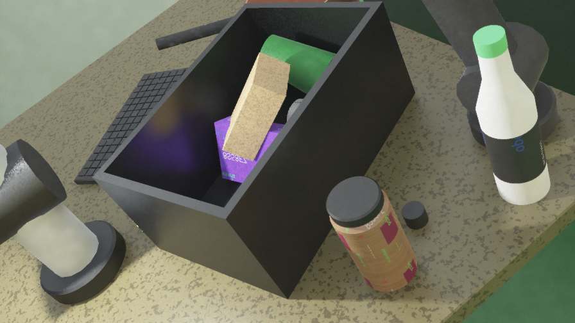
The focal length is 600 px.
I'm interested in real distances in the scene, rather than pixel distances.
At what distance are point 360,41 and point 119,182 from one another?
1.193 ft

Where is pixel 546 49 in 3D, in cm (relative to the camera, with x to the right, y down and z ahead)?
(31.6, -13.8, 73.8)

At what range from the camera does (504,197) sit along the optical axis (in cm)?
72.8

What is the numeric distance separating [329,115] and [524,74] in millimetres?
236

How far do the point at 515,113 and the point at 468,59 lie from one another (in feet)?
0.409

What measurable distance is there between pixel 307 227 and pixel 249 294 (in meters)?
0.121

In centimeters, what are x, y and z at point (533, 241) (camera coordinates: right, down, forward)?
(27.7, 9.0, 68.1)

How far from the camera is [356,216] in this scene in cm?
61.7

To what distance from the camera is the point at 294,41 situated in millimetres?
907

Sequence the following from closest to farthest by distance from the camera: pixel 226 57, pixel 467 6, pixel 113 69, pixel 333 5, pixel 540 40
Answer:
1. pixel 467 6
2. pixel 540 40
3. pixel 333 5
4. pixel 226 57
5. pixel 113 69

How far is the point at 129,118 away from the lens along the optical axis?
3.929ft

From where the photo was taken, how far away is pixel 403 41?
3.376 ft

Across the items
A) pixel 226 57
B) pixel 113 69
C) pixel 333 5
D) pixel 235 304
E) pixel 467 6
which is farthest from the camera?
pixel 113 69

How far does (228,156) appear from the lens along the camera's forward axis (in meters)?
0.920

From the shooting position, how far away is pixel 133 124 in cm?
117.4

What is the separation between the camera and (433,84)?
92.5 cm

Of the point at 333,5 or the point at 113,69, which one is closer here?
the point at 333,5

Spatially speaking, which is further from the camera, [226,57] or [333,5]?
[226,57]

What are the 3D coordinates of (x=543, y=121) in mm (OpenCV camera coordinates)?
(316, -49, 746)

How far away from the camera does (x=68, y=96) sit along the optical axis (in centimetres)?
141.6

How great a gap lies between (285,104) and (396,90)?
225mm

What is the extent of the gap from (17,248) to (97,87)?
17.66 inches
